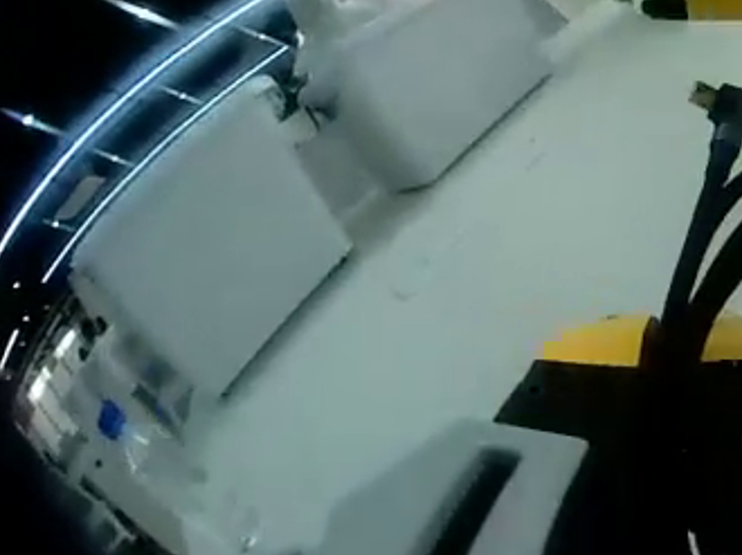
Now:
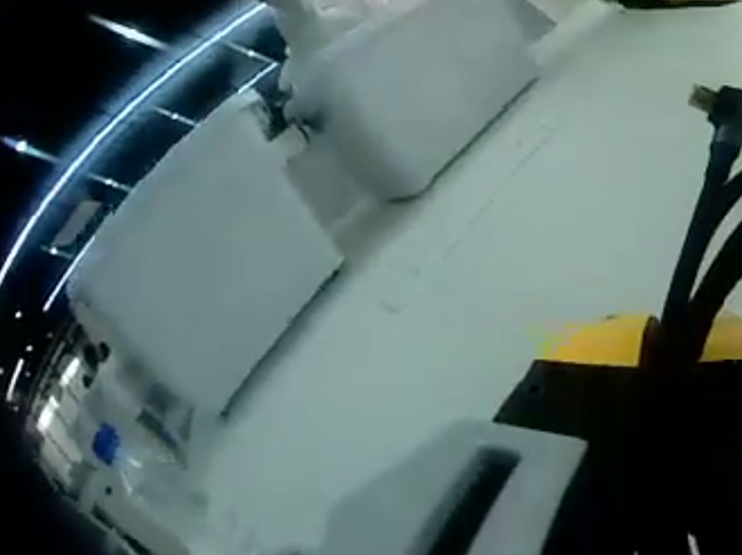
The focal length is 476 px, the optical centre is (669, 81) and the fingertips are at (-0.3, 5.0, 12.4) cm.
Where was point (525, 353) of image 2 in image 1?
[526, 352]
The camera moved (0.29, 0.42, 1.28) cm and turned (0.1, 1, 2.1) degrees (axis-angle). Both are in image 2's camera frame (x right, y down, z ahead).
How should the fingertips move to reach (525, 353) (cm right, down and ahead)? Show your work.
Match in image 1: (526, 352)
Lens distortion: too large to triangulate
Depth by eye ≈ 21.9 cm
Right of the camera ≈ -7.9 cm
Down from the camera ≈ 14.8 cm
Offset = (right, down, depth) − fingertips = (-7.9, 14.8, 21.9) − (-0.3, 5.0, 12.4) = (-7.6, 9.8, 9.5) cm
Between the fingers? no
